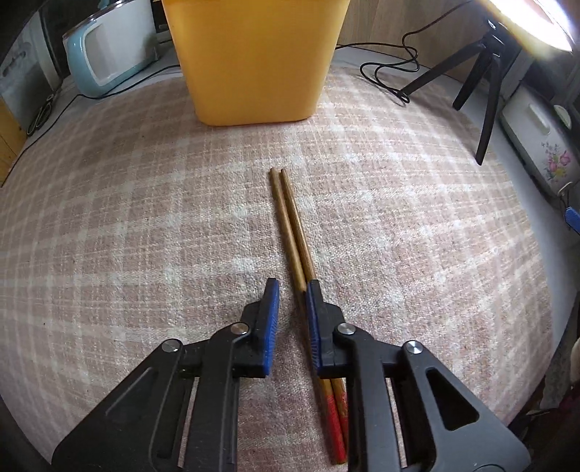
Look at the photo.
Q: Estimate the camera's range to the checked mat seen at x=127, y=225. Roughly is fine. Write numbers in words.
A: One hundred thirty-nine millimetres.
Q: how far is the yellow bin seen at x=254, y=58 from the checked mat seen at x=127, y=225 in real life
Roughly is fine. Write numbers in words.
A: One hundred fifty-five millimetres.
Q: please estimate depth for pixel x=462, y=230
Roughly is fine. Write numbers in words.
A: One hundred sixty-six millimetres.
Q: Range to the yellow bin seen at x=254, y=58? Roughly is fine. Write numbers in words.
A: One hundred twenty-three millimetres.
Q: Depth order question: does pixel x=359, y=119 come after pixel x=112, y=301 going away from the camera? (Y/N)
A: Y.
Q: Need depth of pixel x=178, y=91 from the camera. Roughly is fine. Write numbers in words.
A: Two hundred nine millimetres.
